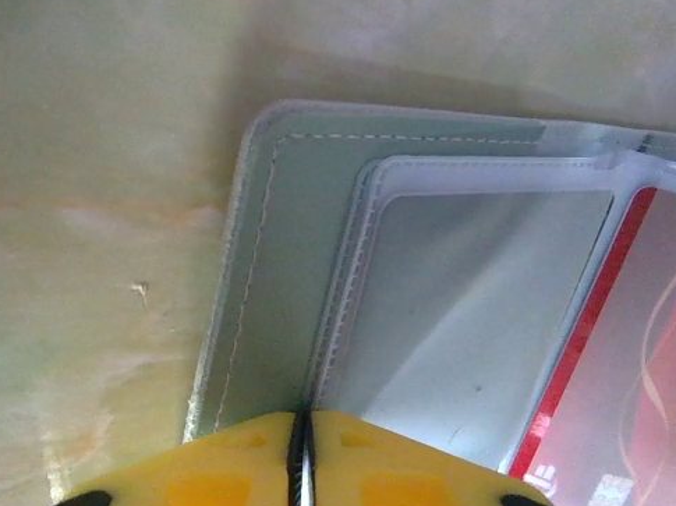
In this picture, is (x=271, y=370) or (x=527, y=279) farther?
(x=527, y=279)

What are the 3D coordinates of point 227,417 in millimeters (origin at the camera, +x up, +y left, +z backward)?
(-26, 18, -87)

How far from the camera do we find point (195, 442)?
76 mm

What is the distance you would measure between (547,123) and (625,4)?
0.107 ft

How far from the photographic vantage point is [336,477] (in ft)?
0.222

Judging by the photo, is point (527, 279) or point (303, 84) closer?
point (303, 84)

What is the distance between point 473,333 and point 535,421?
3.8cm

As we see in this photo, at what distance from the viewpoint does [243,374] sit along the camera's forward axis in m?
0.085

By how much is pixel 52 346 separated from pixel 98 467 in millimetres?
24

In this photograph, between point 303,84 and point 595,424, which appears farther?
point 595,424

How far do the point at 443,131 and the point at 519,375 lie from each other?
2.30 inches

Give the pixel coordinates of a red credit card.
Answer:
[673, 360]

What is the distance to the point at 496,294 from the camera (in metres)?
0.103

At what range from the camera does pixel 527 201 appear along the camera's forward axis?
0.319 ft

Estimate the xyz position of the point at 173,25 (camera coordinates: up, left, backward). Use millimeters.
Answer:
(25, 18, -59)

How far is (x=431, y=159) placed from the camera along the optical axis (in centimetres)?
8.3

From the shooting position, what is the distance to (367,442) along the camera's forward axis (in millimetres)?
78

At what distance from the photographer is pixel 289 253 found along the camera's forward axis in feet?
0.259
